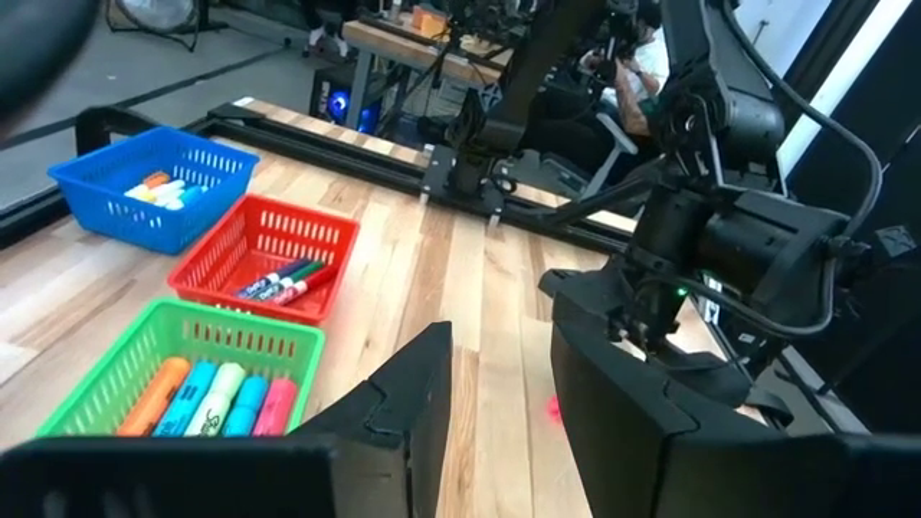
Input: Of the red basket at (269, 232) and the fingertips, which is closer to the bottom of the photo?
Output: the fingertips
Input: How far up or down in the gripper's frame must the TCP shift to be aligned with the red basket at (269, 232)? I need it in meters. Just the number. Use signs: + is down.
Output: 0.072
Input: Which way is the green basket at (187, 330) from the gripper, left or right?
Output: left
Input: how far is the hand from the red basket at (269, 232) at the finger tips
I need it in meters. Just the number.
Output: 0.404
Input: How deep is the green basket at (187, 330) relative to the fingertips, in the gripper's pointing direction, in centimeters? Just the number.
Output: 18.1
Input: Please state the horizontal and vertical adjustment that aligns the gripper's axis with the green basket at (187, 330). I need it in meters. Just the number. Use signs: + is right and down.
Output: (-0.197, 0.094)
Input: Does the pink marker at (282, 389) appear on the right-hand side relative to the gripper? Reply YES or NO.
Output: NO
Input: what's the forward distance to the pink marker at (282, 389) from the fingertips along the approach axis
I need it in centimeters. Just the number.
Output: 17.5
